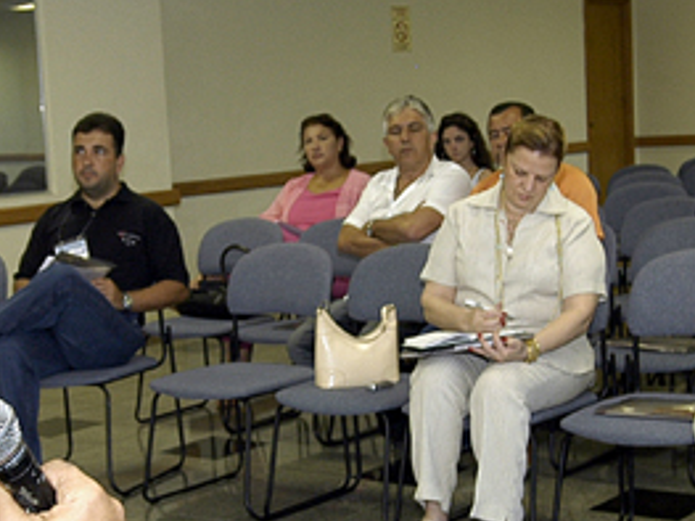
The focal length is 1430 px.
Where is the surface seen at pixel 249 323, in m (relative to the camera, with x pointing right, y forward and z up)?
(-0.43, 6.32, -0.28)

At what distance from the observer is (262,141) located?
10.7m

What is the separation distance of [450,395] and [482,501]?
37 cm

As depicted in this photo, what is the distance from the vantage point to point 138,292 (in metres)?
5.45

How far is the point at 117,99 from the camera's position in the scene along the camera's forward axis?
891 centimetres

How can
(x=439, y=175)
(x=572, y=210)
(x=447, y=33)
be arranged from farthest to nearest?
(x=447, y=33)
(x=439, y=175)
(x=572, y=210)

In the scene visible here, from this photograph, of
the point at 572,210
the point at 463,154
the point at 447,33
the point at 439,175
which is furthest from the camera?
the point at 447,33

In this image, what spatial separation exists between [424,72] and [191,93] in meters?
2.65

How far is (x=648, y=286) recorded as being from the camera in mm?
4647

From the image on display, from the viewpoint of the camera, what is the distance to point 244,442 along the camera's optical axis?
16.7 ft

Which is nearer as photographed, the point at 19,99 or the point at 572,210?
the point at 572,210

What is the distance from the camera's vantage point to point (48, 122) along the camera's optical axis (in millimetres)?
8494

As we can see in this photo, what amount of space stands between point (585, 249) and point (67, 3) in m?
5.05

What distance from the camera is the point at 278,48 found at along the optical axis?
10.8 meters

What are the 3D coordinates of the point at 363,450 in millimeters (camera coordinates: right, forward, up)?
(66, 5929, -792)

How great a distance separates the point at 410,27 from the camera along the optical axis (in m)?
12.0

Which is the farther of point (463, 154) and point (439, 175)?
point (463, 154)

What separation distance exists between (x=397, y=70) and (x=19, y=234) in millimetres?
4459

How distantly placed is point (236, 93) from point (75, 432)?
4.52 metres

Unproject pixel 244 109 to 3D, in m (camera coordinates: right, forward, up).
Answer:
(-0.74, 10.57, 1.08)

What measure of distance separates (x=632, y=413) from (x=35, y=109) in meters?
5.30

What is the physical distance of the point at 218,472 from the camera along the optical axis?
561cm

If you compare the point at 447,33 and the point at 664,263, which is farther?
the point at 447,33
